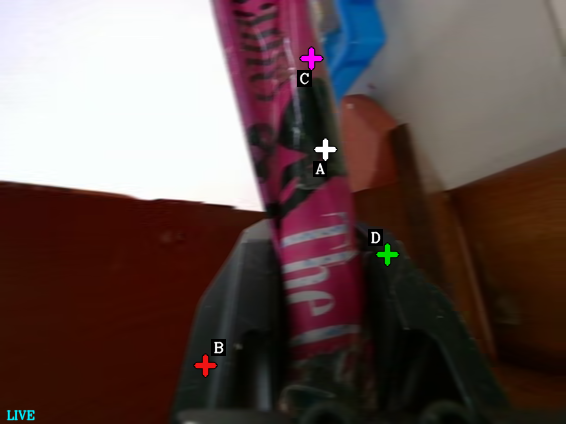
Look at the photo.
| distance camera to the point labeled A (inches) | 2.7 |
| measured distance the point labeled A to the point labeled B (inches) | 1.7 |
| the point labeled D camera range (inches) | 2.8 |
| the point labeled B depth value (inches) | 2.2 |
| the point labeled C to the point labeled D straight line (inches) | 1.7 |
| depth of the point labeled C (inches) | 2.8 |
